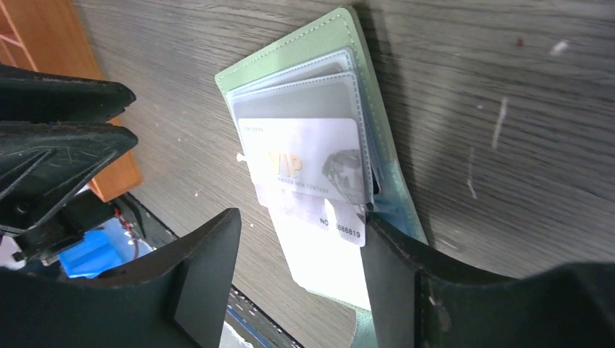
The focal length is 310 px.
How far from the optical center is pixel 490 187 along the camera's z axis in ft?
0.359

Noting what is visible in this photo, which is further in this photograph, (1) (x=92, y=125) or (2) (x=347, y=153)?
(1) (x=92, y=125)

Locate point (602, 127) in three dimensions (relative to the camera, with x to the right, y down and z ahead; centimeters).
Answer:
(7.9, -1.3, 8.2)

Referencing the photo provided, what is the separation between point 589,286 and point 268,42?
14.3 centimetres

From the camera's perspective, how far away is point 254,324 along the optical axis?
14.38 inches

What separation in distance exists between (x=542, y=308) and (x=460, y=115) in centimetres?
7.8

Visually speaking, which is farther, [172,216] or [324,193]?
[172,216]

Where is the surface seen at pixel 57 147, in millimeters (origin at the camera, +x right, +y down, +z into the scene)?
(-117, -14, 147)

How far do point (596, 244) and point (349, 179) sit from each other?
3.19 inches

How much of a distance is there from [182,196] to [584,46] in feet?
1.042

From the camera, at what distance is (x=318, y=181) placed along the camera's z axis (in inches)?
5.58

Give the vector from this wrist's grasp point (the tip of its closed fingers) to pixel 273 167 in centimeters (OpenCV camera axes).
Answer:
(-1.3, -2.4, 1.3)

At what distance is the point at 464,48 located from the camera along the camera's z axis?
95 millimetres

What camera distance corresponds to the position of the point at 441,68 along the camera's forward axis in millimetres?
102

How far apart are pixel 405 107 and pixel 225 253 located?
0.291 ft

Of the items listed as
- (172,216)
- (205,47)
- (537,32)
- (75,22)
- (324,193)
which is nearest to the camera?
(537,32)

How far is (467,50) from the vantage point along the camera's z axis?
9.4 cm

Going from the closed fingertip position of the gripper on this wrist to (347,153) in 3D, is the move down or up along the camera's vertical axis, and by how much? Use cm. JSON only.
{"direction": "up", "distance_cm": 2.8}

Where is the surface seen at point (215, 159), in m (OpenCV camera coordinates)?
(-0.067, -0.014, 0.237)

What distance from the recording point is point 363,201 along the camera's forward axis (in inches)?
5.02

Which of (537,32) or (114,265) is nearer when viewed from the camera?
(537,32)

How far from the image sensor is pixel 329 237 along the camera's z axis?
0.155 meters

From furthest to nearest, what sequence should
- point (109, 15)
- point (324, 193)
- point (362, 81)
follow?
point (109, 15)
point (324, 193)
point (362, 81)

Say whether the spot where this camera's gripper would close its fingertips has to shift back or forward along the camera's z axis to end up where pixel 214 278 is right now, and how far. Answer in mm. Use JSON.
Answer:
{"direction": "back", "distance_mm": 40}

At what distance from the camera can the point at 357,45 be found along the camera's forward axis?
11.1cm

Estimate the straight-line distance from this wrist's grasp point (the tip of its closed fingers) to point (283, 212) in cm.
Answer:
2.5

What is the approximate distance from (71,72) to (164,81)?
130 millimetres
